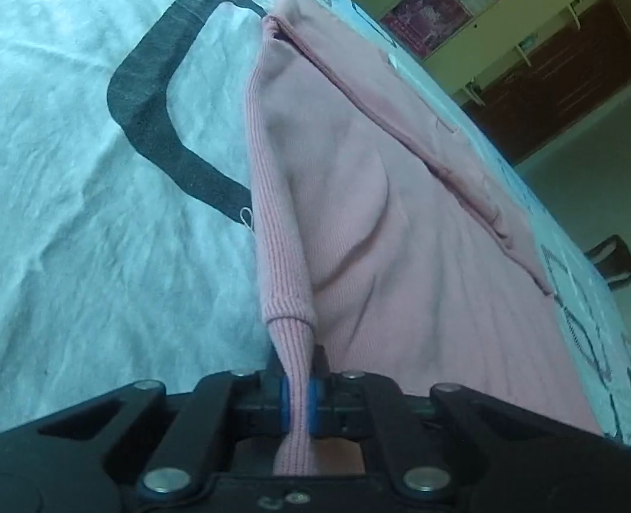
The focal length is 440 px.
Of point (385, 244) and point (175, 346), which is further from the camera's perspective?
point (385, 244)

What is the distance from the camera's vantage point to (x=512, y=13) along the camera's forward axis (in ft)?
7.465

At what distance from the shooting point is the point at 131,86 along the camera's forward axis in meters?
0.168

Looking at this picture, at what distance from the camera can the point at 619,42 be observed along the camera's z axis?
2.612 m

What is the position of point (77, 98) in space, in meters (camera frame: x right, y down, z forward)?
(-0.088, -0.059, 0.142)

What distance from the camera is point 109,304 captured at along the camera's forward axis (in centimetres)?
11.5

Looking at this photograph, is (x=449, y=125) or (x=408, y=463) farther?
(x=449, y=125)

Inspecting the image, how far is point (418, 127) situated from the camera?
456mm

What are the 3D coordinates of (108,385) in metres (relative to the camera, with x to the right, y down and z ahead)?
(-0.053, 0.033, 0.103)

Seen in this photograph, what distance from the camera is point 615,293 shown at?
96.23 inches

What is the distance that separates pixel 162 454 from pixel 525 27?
3.026 metres

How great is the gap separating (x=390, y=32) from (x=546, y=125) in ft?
5.629

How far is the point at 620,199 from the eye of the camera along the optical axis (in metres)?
2.665

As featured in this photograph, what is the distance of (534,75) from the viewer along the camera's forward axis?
2.945 metres

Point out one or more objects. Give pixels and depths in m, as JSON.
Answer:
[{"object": "bed", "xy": [13, 143], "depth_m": 0.112}]

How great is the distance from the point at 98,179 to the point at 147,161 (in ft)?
0.082

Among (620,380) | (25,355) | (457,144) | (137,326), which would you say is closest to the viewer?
(25,355)

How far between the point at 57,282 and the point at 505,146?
12.565ft
